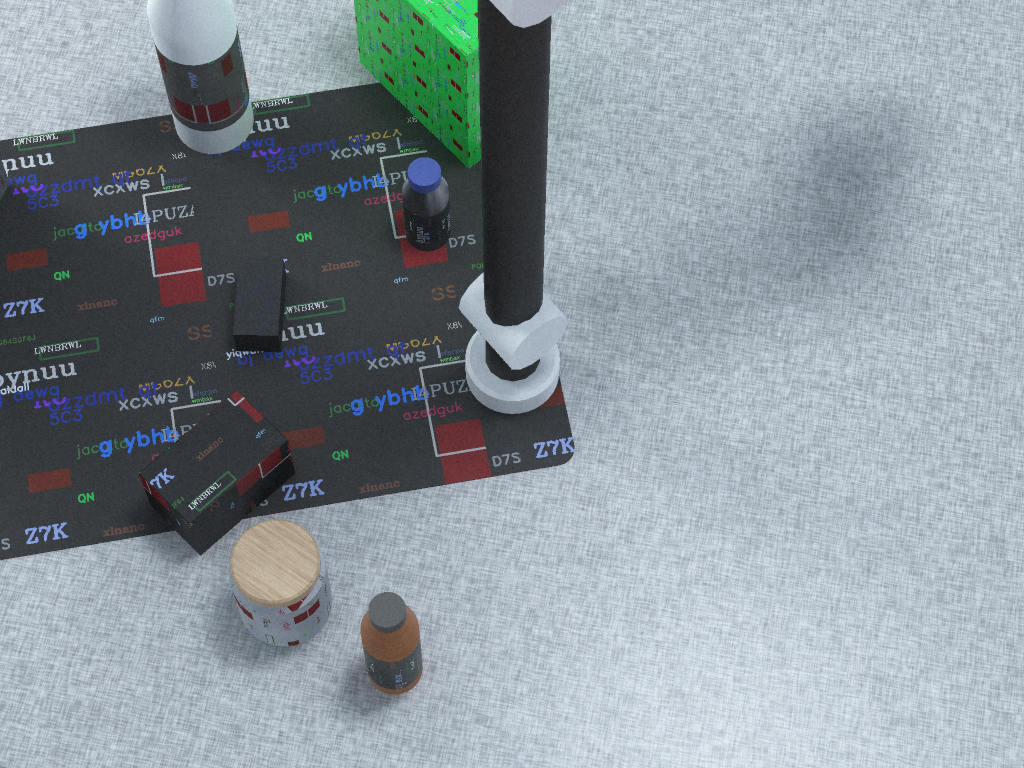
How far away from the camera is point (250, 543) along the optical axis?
1767 mm

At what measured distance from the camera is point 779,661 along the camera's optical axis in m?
1.838

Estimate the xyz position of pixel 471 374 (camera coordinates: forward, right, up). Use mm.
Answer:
(1917, -36, 9)

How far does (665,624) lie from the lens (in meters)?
1.852

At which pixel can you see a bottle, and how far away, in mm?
(391, 644), 1720 mm

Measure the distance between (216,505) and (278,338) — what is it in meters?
0.189

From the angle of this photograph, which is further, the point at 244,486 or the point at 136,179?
the point at 136,179

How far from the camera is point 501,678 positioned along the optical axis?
1830mm

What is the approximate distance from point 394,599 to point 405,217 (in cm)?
42.4

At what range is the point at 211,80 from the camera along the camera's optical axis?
1.944 meters

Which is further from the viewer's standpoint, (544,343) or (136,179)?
(136,179)

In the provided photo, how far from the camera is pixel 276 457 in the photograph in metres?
1.850

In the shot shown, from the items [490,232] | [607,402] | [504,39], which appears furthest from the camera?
[607,402]

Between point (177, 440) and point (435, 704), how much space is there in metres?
0.317

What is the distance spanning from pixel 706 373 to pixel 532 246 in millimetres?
320

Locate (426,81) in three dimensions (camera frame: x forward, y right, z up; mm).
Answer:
(1990, -80, 282)

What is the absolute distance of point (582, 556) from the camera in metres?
1.878

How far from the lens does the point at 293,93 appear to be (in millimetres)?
2085
